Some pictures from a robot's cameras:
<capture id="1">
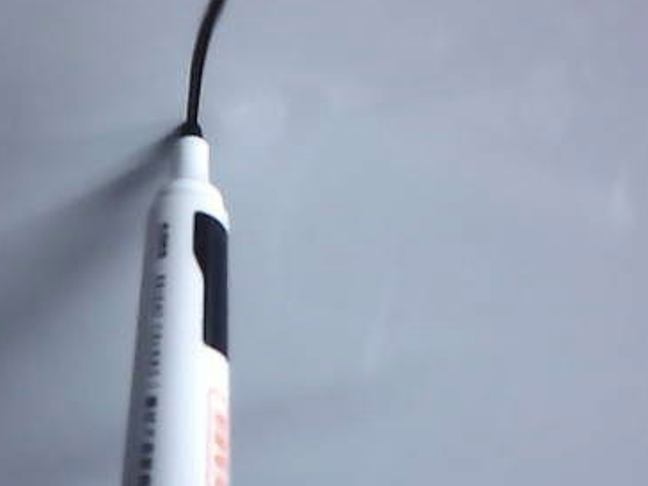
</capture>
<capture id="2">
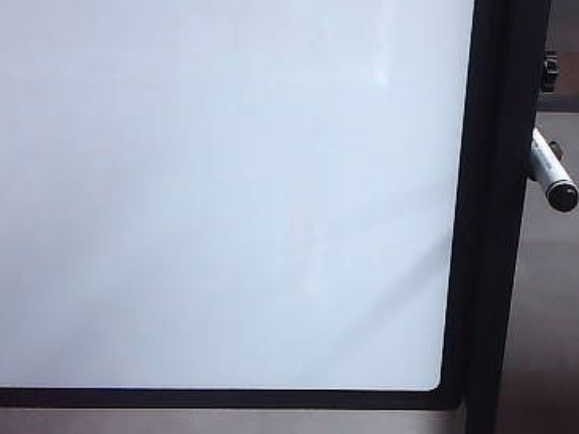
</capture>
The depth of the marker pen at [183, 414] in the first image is 11.4 cm.
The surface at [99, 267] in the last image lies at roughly 46.2 cm from the camera.
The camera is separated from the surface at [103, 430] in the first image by 22.0 cm.
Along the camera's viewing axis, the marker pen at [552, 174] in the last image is 38.8 cm out.
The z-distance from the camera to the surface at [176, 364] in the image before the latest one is 12.0 cm.
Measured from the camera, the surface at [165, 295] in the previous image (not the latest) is 12.9 cm away.
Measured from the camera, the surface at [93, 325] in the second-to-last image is 20.8 cm away.
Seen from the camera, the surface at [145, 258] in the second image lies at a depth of 45.7 cm.
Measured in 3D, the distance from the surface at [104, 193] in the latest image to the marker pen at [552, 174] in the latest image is 25.8 cm.
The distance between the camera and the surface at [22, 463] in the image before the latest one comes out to 23.1 cm.
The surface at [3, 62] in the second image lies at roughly 41.1 cm from the camera.
